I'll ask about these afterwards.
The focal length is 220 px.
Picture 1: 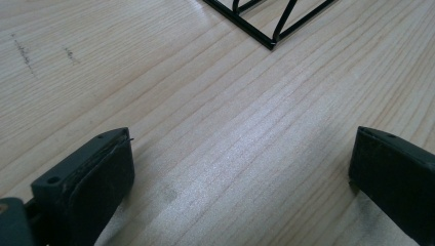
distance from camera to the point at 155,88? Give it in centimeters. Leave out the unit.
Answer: 11.9
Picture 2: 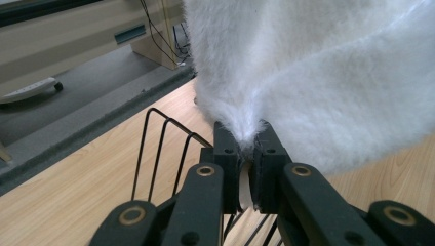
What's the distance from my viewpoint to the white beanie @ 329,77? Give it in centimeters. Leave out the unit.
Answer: 10.9
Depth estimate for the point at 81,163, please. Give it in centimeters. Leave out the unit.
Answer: 40.0
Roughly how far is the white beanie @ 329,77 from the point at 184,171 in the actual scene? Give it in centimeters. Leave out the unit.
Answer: 31.0
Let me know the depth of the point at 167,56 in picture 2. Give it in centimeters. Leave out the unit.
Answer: 168.1
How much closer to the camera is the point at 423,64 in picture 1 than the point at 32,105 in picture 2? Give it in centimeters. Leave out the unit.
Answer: 135.8
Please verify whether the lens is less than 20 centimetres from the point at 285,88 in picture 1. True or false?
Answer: True.
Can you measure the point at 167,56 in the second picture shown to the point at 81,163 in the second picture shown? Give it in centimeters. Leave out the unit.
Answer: 141.1
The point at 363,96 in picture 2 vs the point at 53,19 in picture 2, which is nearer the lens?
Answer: point at 363,96 in picture 2
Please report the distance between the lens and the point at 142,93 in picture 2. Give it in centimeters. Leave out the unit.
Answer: 152.3
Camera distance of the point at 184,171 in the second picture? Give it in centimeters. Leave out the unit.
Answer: 37.9
